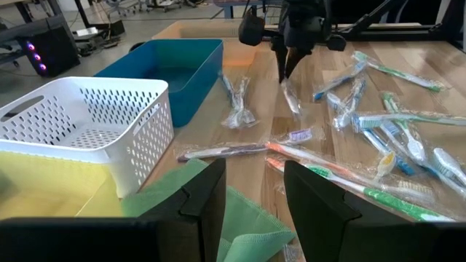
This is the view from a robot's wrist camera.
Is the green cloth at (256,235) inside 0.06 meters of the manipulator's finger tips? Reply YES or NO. NO.
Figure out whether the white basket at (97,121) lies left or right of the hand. Left.
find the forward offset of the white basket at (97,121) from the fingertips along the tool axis 10.9 inches.
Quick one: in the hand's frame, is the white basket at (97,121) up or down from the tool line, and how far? 2.3 inches down.
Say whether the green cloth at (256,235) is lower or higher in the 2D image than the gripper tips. Lower.
